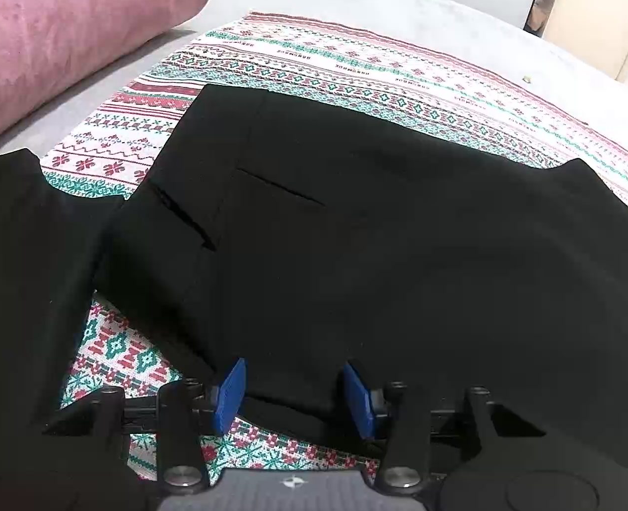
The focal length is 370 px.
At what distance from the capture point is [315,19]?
1.668 feet

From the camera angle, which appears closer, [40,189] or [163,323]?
[163,323]

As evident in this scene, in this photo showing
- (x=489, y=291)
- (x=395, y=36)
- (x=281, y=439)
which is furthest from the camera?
(x=395, y=36)

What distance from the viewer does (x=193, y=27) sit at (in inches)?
17.02

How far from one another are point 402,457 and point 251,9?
65.6 centimetres

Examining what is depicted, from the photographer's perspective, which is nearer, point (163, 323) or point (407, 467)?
point (407, 467)

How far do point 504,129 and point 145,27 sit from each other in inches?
16.28

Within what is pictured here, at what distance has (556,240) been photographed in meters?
0.21

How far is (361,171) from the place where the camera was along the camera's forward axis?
0.22 m

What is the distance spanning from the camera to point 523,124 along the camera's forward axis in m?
0.38

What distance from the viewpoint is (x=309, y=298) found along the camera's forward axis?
0.17 meters

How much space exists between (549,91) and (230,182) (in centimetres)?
64.7

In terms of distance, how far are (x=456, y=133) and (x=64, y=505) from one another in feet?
1.23

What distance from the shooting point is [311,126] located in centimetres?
21.9

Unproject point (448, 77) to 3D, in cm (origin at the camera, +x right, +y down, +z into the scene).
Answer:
(17.9, -23.6, 42.8)

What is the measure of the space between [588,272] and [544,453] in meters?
0.20

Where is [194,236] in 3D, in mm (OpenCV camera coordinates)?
(-54, -9, 162)

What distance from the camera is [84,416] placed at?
0.242 ft

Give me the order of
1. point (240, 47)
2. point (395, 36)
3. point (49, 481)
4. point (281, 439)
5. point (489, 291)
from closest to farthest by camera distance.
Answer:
point (49, 481) → point (281, 439) → point (489, 291) → point (240, 47) → point (395, 36)

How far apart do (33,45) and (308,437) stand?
0.36 m

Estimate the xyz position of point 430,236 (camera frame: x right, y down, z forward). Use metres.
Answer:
(0.065, -0.011, 0.201)

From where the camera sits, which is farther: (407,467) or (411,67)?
(411,67)

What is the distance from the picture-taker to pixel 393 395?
0.10 m
